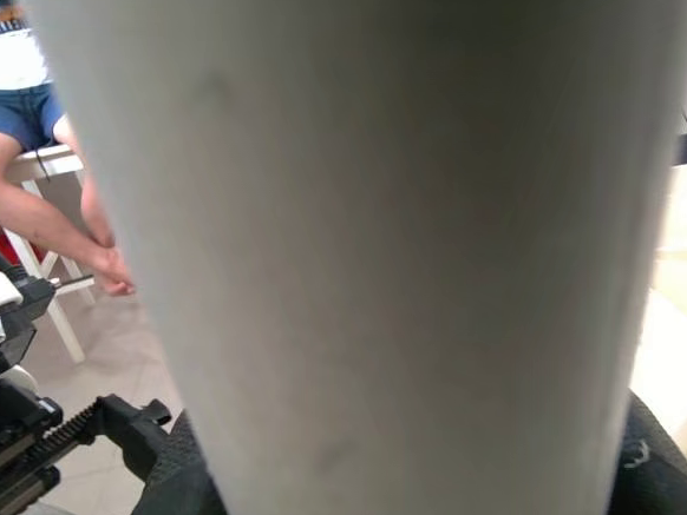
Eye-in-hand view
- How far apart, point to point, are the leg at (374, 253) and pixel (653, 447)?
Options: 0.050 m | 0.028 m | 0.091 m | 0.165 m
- 0.050 m
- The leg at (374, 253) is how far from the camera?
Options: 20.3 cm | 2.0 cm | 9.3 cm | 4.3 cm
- 4.3 cm
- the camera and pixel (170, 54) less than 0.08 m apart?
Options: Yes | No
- Yes
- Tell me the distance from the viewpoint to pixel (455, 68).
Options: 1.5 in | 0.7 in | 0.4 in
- 1.5 in
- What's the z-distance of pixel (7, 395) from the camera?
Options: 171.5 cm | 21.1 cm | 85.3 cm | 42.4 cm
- 21.1 cm
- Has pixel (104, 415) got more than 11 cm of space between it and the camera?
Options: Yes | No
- Yes
